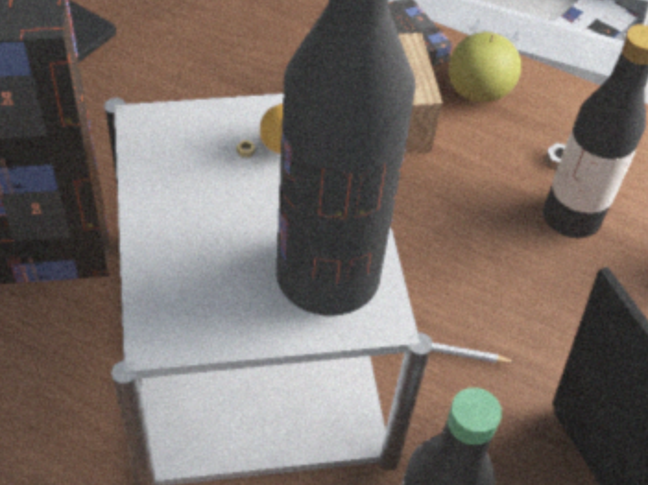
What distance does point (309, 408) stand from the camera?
83.7cm

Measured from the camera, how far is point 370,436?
825 millimetres

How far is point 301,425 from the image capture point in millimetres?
827

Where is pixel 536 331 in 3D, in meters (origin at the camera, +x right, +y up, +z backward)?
(0.196, -0.082, -0.914)

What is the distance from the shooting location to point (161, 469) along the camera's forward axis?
79.4 centimetres

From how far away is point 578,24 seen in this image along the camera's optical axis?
221.5 cm

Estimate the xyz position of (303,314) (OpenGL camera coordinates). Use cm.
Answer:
(-1.4, -5.1, -68.7)

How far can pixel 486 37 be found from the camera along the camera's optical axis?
3.471ft

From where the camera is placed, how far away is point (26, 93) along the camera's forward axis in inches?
28.72

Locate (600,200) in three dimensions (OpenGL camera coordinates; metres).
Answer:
(0.262, 0.040, -0.941)

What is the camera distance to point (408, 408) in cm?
73.5

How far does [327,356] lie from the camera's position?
674 millimetres
